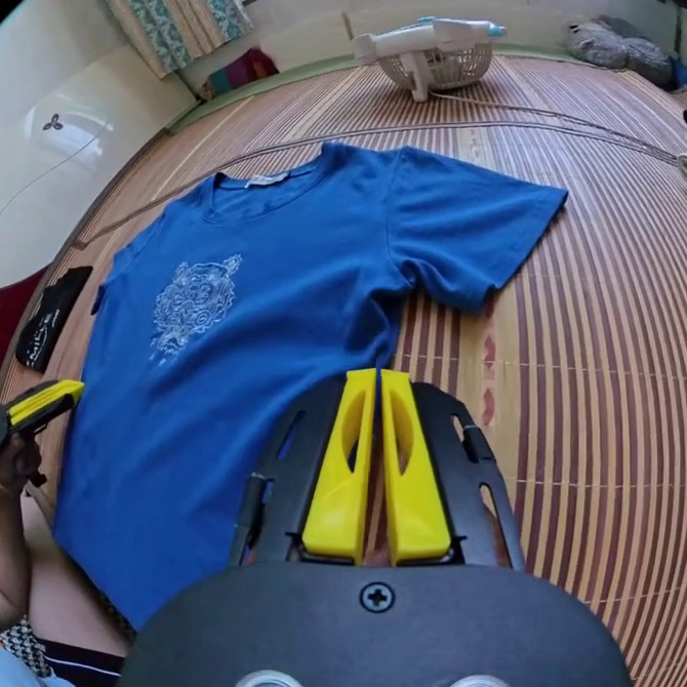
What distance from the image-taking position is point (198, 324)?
459 mm

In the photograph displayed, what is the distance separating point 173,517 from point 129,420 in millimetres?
207

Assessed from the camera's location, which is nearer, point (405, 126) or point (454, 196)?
point (454, 196)

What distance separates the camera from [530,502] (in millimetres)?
207

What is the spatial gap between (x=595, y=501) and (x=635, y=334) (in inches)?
7.98

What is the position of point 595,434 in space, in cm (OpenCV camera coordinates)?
(25.2, 8.6, 20.8)

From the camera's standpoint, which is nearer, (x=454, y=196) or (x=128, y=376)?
(x=454, y=196)

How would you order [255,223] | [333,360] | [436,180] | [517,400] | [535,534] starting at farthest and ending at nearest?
[255,223]
[436,180]
[333,360]
[517,400]
[535,534]

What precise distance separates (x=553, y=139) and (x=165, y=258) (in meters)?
0.904

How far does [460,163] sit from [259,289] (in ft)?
1.316

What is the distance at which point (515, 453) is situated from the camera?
0.234 meters

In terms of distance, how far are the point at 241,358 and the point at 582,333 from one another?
17.33 inches

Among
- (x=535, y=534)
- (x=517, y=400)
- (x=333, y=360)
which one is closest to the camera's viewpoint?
(x=535, y=534)

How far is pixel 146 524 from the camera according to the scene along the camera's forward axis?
1.134 feet

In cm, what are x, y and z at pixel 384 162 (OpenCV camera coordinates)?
(6.7, -34.6, 49.1)

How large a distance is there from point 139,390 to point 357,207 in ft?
1.623

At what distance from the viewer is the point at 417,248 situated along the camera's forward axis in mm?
366

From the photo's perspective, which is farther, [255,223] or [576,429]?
[255,223]

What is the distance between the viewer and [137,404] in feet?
1.454

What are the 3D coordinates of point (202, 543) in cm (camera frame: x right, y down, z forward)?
(-19.8, 25.7, 30.3)

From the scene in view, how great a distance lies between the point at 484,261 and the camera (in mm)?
333

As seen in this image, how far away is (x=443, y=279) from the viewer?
32.2 centimetres

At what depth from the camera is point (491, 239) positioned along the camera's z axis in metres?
0.346
